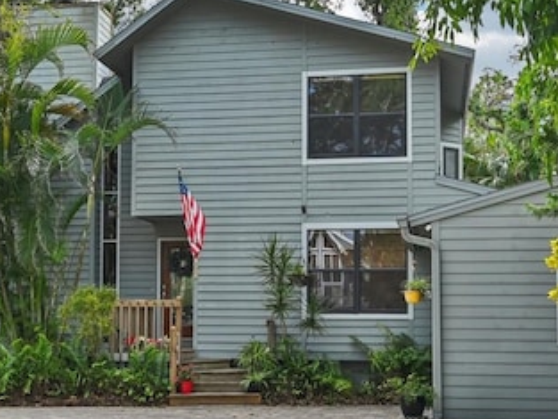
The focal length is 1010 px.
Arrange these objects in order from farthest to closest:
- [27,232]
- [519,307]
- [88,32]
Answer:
[88,32]
[27,232]
[519,307]

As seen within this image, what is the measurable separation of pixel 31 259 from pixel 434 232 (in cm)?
648

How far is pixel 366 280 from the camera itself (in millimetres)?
16455

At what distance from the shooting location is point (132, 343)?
16.6 meters

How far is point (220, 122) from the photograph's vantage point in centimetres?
1688

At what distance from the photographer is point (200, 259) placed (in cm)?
1685

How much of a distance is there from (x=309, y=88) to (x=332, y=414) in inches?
221

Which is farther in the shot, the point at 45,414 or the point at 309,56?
the point at 309,56

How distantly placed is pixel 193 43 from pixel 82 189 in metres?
3.22

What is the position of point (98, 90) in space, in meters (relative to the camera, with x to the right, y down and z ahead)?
(-3.26, -2.17, 18.13)

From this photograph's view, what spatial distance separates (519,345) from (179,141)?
21.8ft

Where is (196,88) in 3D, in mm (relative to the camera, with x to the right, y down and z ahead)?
(-1383, -2040, 16967)

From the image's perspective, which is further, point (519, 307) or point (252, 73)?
point (252, 73)

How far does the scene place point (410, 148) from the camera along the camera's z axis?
54.0ft

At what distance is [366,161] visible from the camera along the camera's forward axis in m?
16.5

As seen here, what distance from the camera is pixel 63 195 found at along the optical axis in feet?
57.9

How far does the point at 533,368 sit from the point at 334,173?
4914 millimetres

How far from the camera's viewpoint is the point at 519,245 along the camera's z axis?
43.4 ft

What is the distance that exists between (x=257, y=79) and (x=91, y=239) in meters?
4.24

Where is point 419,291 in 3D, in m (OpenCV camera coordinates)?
(2.04, 1.20, 14.99)

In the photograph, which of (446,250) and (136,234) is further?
(136,234)

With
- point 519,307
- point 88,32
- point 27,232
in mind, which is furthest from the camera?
point 88,32

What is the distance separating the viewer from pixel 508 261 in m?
13.2
